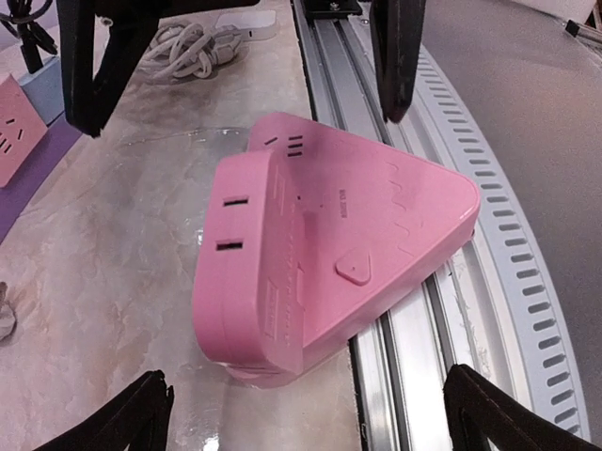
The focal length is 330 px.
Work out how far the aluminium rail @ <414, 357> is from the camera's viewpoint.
14.5 centimeters

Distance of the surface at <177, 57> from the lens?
25.2 centimeters

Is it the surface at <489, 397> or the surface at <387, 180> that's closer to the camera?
the surface at <489, 397>

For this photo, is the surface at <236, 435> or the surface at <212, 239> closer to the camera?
the surface at <212, 239>

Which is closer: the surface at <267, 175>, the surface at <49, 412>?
the surface at <267, 175>

